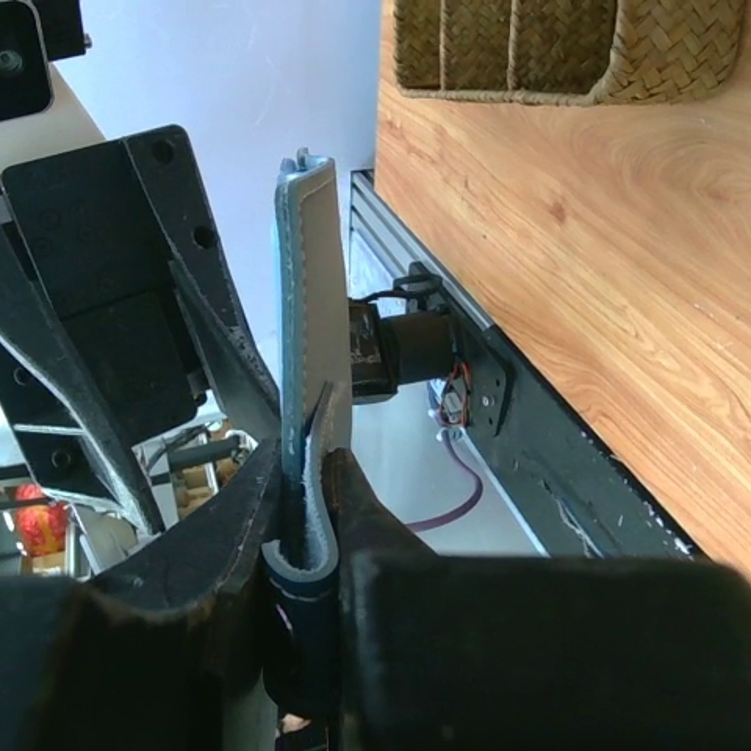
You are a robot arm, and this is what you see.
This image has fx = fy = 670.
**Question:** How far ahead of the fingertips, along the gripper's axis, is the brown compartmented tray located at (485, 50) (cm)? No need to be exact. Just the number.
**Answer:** 34

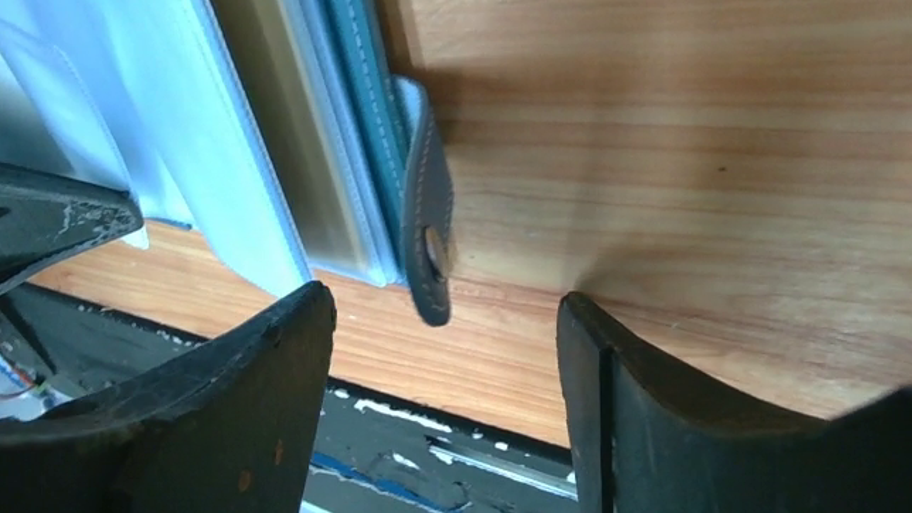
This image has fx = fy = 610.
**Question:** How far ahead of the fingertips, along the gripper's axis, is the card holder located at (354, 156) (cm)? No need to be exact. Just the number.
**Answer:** 2

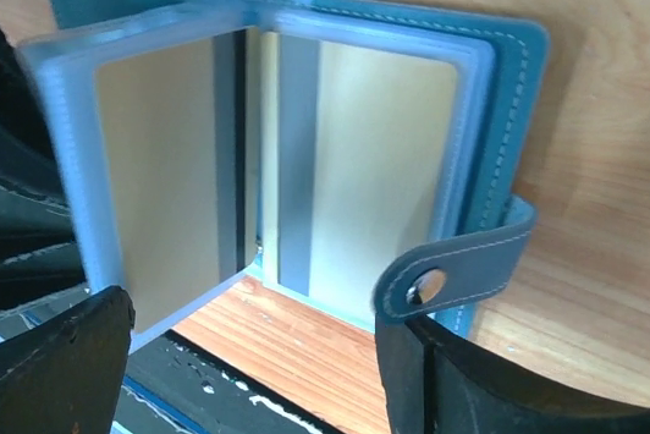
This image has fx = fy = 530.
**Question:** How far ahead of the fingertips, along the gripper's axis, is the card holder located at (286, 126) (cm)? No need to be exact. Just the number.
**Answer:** 4

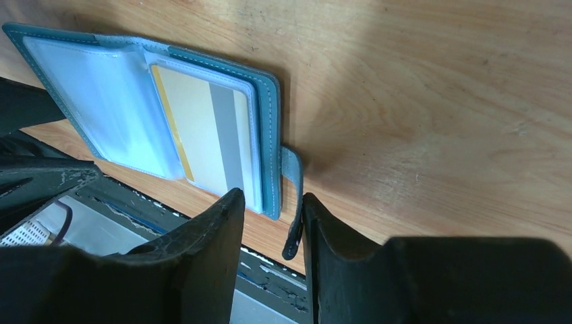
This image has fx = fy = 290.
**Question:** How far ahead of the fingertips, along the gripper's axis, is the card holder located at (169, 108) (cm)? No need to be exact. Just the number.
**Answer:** 4

